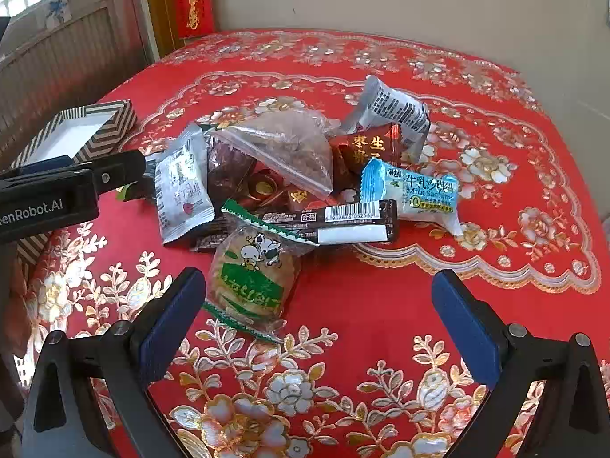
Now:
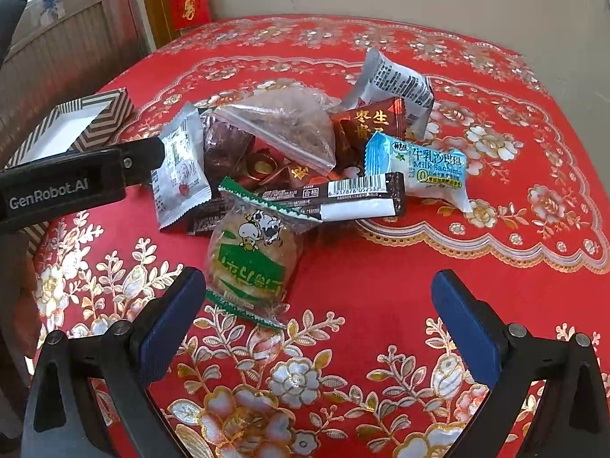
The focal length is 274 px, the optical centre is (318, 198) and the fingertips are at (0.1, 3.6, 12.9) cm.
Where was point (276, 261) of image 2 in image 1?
[275, 281]
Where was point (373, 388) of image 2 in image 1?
[363, 399]
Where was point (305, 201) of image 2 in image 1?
[303, 225]
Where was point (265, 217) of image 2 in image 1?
[266, 240]
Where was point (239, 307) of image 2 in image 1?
[239, 321]
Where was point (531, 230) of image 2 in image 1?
[519, 252]
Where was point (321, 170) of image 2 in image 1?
[319, 194]
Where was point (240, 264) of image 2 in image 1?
[241, 283]
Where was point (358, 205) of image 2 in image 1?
[353, 231]
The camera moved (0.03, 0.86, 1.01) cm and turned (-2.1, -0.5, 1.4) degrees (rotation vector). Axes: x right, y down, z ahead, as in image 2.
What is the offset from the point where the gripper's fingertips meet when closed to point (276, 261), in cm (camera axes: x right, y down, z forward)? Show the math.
Same point in image 1: (275, 281)
Lens distortion: too large to triangulate
Depth by eye ≈ 13.2 cm
Right of the camera = (x − centre x) × depth / focal length = (276 − 318) × 13.2 / 274 = -2.0 cm
Down from the camera = (y − centre y) × depth / focal length = (261 − 198) × 13.2 / 274 = 3.0 cm
From the fingertips = (right, down, depth) − fingertips = (-2.0, 3.0, 13.2) − (0.1, 3.6, 12.9) = (-2.1, -0.6, 0.3) cm
Between the fingers? maybe
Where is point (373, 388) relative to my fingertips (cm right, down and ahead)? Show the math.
Same point in image 1: (363, 399)
Lens distortion: too large to triangulate
Depth by eye ≈ 11.4 cm
Right of the camera ≈ 2.9 cm
Down from the camera ≈ 9.8 cm
From the fingertips = (right, down, depth) − fingertips = (2.9, 9.8, 11.4) − (0.1, 3.6, 12.9) = (2.8, 6.2, -1.5) cm
Between the fingers? no
